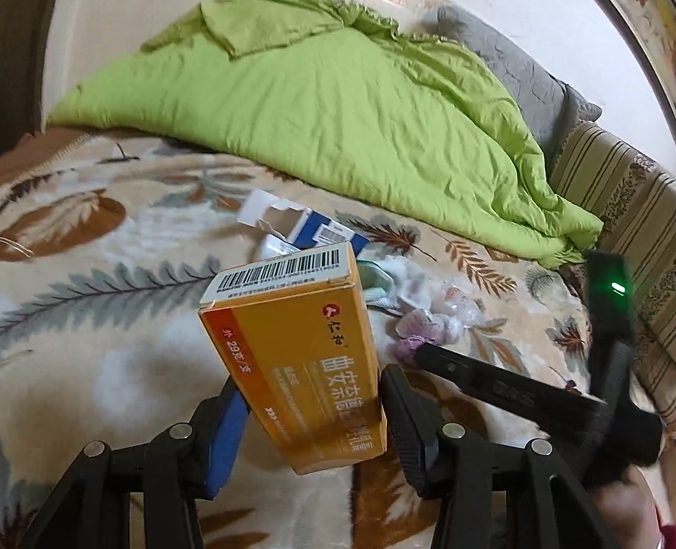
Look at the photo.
What's the camera's distance to point column 280, row 331?
About 8.3 cm from the camera.
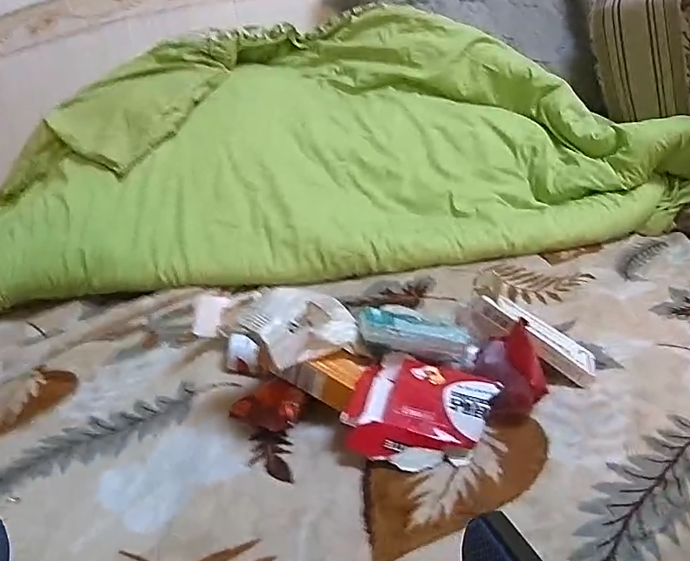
What's the camera's distance to point column 243, row 37?
About 85.3 cm from the camera.
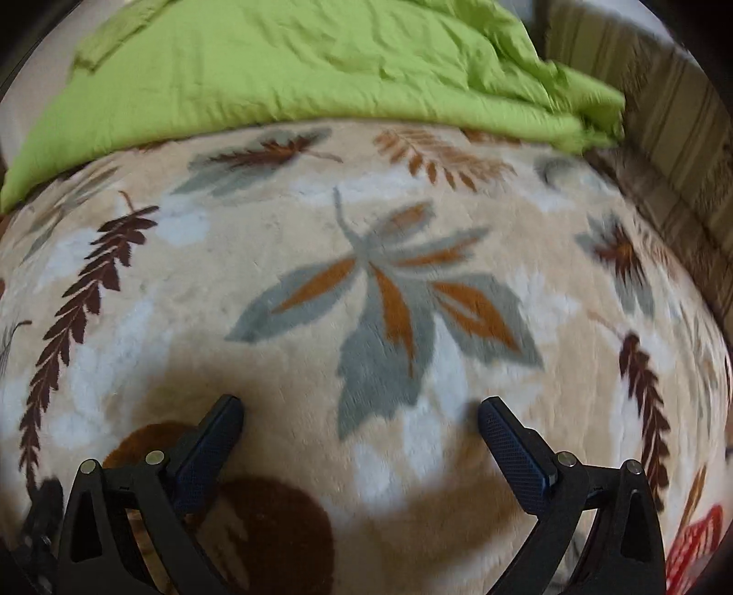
What's the camera's distance to point column 474, row 431?
About 10.3 cm from the camera.
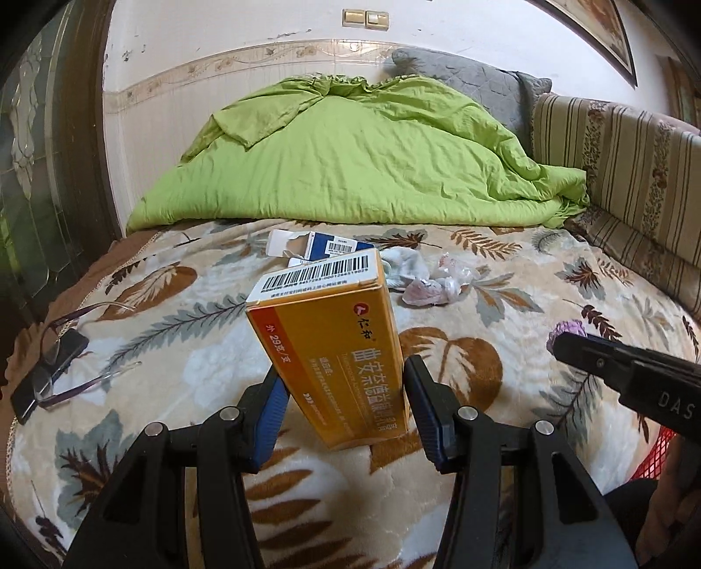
What's the camera's distance to point column 469, row 80?
About 65.7 cm from the camera.
